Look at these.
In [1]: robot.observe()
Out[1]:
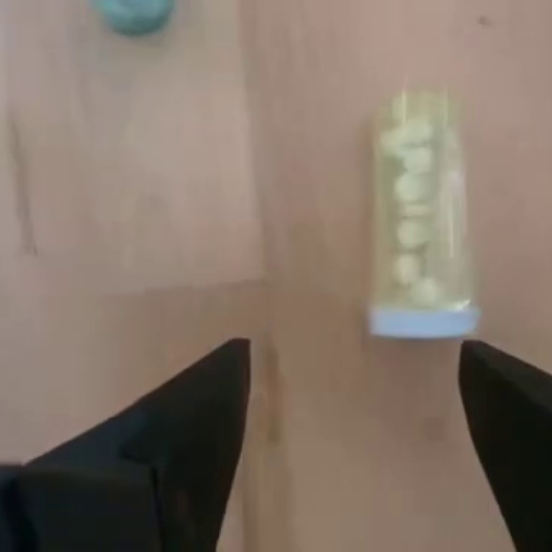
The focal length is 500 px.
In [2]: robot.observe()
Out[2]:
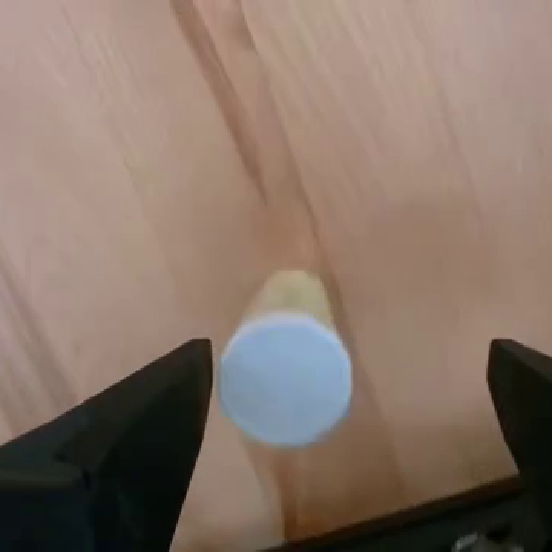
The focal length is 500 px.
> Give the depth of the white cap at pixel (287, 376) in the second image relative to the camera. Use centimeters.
I'd estimate 9.5 centimetres.
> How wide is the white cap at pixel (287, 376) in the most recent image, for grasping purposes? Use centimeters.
Roughly 2.5 centimetres.
